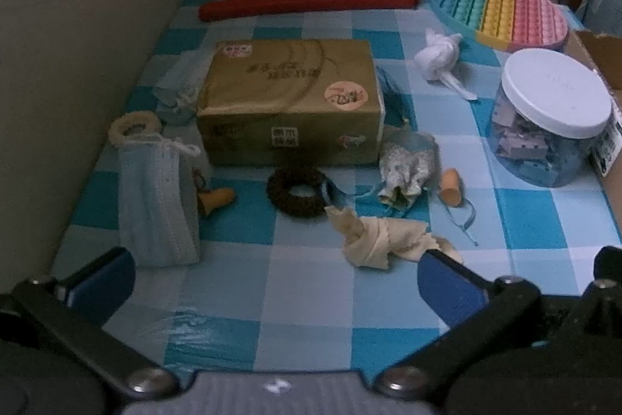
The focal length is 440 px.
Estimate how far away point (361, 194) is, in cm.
32.3
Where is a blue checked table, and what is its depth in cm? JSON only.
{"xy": [311, 317], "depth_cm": 26.0}
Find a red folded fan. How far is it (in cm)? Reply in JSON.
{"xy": [311, 2], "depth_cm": 51.8}
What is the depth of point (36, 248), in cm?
28.6
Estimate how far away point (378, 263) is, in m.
0.273
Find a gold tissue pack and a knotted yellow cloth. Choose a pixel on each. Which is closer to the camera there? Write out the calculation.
Gold tissue pack: at (291, 101), depth: about 31.0 cm
Knotted yellow cloth: at (378, 236), depth: about 27.3 cm
Compare the depths: 27.3 < 31.0
Answer: knotted yellow cloth
